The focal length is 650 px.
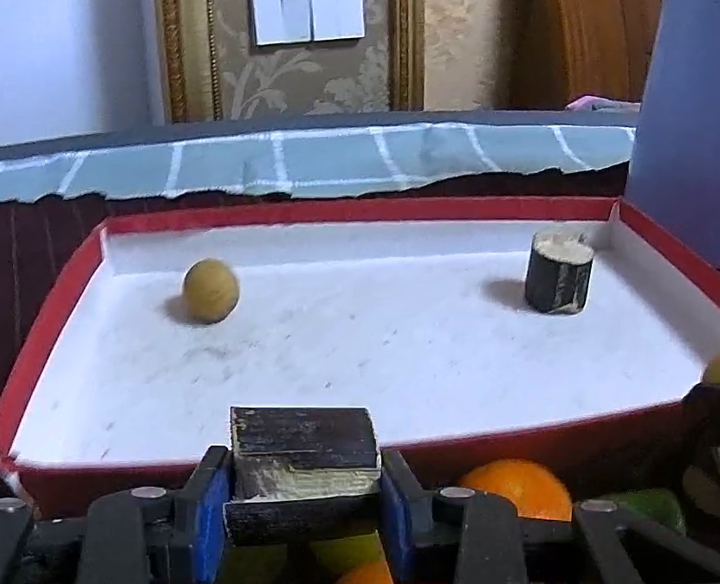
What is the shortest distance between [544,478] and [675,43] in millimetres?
327

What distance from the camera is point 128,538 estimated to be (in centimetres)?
8.3

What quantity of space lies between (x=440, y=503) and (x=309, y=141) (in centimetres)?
50.8

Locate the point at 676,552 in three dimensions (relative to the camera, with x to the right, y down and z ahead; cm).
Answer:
(4.6, 3.6, 7.9)

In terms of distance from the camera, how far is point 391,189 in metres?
0.491

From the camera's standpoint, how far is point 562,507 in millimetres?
184

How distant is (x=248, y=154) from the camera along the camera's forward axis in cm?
55.5

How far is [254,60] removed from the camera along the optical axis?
2.860ft

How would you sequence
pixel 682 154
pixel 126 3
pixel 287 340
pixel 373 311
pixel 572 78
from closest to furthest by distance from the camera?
pixel 287 340, pixel 373 311, pixel 682 154, pixel 126 3, pixel 572 78

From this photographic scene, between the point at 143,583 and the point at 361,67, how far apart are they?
0.964 meters

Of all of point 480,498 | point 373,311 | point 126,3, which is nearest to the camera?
point 480,498

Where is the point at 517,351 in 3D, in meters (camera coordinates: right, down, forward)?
(0.074, 0.027, 0.295)

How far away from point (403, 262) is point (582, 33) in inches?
34.33

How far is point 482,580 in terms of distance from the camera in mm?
76

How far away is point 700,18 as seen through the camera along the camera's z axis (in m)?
0.348

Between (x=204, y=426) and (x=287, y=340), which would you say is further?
(x=287, y=340)

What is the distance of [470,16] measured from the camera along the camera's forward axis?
3.489 feet

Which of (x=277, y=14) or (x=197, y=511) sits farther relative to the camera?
(x=277, y=14)

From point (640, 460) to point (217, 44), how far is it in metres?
0.792

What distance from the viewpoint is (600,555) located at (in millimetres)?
79

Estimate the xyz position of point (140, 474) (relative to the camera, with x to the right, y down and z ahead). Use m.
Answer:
(-0.065, 0.055, 0.182)

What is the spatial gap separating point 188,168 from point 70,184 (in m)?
0.101

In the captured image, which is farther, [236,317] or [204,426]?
[236,317]
